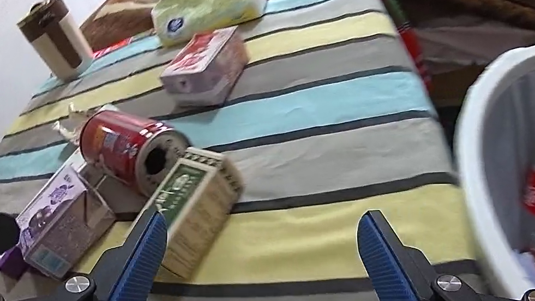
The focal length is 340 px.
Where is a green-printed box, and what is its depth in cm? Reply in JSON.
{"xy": [196, 207], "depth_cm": 17.3}
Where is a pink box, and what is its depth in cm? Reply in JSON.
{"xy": [204, 68], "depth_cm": 25.8}
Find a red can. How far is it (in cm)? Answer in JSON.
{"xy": [128, 147], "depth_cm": 19.7}
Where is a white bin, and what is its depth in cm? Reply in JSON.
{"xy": [474, 109], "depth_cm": 17.4}
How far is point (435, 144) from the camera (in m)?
0.177
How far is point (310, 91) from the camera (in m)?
0.250
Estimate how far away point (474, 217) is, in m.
0.132
